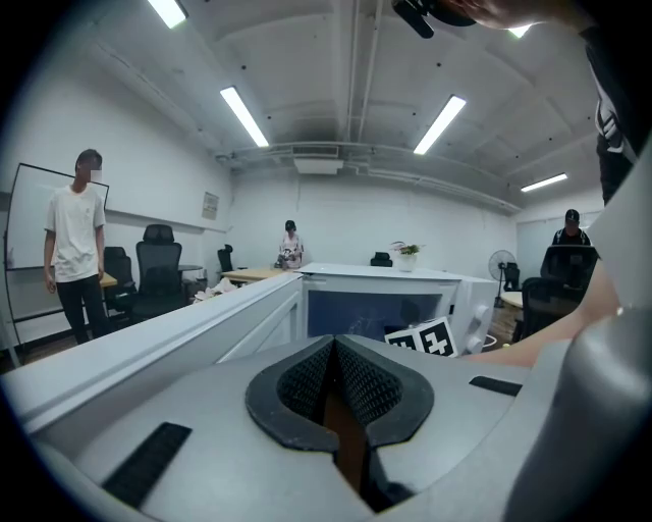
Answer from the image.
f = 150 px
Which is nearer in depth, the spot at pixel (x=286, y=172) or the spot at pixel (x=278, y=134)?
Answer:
the spot at pixel (x=278, y=134)
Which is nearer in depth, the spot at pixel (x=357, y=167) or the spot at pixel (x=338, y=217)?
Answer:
the spot at pixel (x=357, y=167)
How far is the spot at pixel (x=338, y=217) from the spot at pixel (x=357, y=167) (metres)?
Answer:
1.18 m
